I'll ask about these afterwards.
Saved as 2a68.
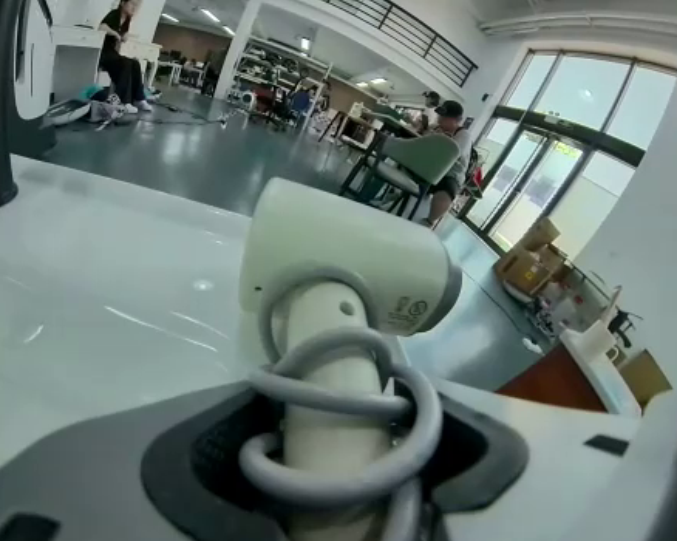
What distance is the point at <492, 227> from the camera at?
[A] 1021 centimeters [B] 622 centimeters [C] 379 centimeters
[C]

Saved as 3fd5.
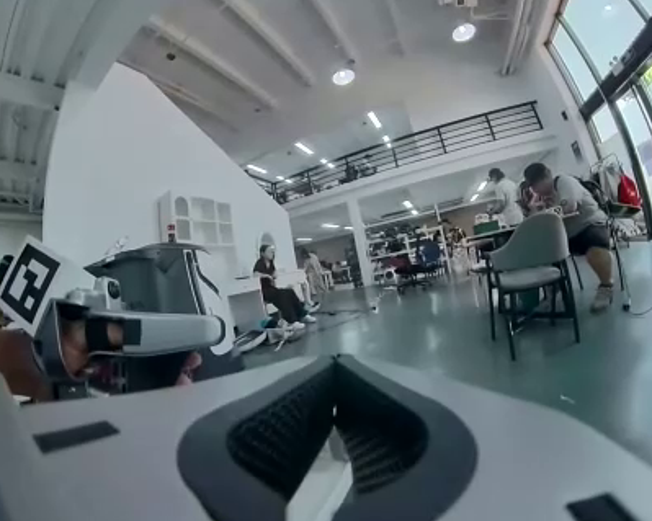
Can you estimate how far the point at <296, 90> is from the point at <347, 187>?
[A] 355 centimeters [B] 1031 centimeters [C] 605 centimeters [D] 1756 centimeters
[A]

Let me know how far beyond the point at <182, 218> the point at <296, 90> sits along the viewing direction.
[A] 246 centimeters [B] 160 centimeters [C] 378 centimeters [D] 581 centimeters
[C]

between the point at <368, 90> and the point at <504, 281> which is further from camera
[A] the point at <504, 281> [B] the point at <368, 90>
[B]

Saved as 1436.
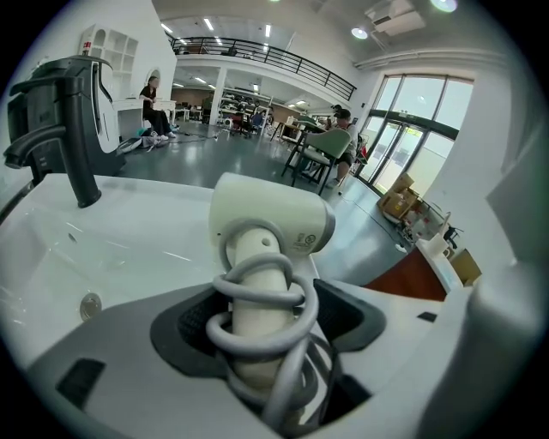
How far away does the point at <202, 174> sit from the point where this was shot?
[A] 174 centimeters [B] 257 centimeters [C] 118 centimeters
[C]

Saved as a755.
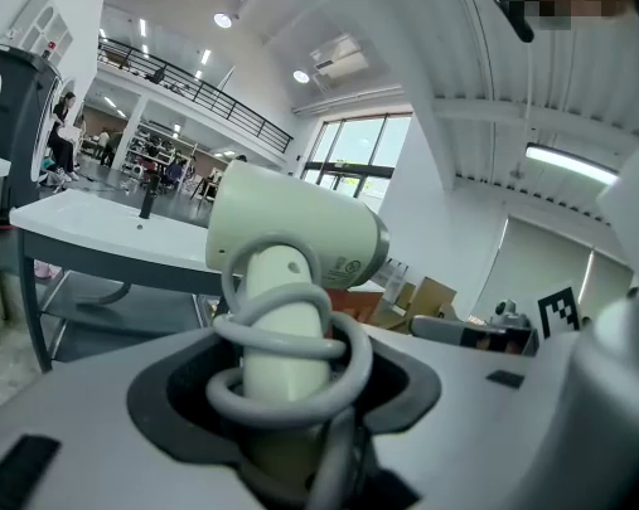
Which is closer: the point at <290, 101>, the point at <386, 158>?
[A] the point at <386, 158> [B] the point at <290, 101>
[A]

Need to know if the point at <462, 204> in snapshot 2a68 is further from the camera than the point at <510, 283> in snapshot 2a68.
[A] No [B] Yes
[B]

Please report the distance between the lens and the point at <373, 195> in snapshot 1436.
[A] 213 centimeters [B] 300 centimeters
[B]

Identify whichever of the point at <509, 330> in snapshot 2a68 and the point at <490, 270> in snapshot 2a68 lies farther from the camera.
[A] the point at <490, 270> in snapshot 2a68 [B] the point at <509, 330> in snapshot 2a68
[A]

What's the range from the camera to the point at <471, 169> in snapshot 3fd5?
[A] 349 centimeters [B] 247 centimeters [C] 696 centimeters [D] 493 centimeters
[D]

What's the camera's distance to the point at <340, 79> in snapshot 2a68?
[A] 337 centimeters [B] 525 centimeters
[B]

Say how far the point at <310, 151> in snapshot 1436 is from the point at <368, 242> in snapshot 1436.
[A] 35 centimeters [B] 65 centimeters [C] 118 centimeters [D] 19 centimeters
[C]

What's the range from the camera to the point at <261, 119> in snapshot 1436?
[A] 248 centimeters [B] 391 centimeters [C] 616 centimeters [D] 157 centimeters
[B]

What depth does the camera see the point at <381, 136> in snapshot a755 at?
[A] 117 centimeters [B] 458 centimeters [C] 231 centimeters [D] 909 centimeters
[B]

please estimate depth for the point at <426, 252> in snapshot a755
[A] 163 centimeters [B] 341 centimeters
[B]

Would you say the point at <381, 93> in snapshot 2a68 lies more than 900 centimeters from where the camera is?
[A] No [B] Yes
[A]

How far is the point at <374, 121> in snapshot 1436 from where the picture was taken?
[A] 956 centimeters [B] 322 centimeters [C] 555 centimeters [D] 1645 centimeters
[B]

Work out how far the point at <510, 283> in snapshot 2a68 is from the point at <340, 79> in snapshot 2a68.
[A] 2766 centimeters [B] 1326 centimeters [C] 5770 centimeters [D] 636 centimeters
[D]

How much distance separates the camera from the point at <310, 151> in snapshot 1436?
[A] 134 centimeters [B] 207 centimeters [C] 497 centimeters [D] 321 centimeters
[A]

